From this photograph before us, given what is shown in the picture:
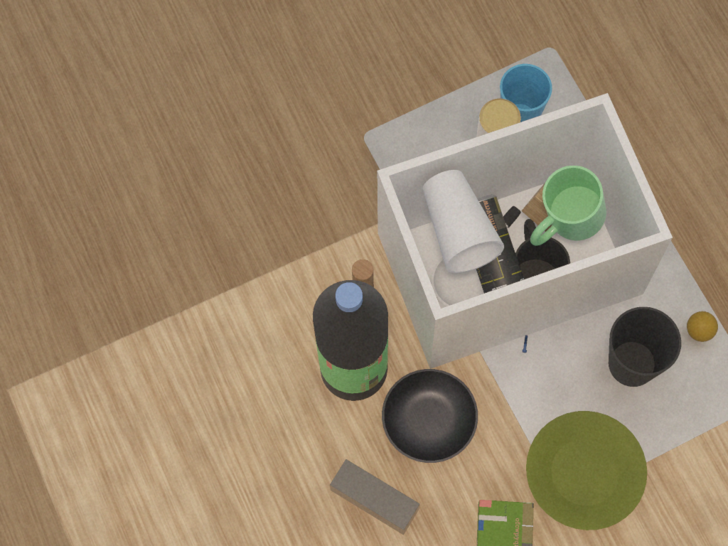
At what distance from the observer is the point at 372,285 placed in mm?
2032

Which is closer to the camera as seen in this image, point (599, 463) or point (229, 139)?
point (599, 463)

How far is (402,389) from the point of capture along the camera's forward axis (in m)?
2.002

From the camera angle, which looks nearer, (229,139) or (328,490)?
(328,490)

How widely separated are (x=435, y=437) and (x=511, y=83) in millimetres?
484

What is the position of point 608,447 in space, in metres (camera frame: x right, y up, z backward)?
(0.312, -0.222, -1.983)

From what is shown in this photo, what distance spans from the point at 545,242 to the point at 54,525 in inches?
49.27

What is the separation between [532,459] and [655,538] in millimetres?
182

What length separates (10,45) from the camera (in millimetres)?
3134

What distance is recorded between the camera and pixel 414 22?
3140 mm

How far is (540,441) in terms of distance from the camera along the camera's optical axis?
1.975 m

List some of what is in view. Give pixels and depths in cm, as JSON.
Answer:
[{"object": "cup", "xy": [643, 345], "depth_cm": 202.6}, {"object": "ball", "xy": [702, 326], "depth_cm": 199.8}]

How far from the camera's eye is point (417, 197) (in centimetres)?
198.0

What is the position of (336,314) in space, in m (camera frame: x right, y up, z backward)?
(-0.031, -0.047, -1.759)

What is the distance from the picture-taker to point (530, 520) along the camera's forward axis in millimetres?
1933

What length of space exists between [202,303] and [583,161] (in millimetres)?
540

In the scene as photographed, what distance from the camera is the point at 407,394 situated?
200.7 centimetres

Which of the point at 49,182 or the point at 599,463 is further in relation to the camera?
the point at 49,182
